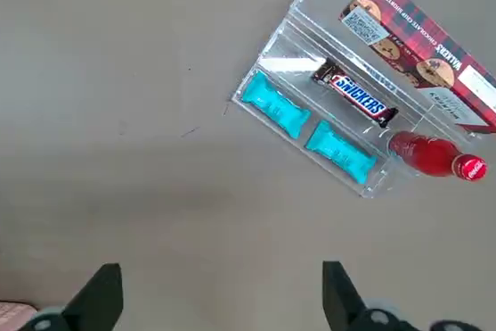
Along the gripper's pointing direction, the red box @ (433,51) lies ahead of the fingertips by 25 cm.
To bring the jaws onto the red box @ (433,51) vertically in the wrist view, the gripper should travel 13 cm up.
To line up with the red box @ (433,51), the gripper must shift right.
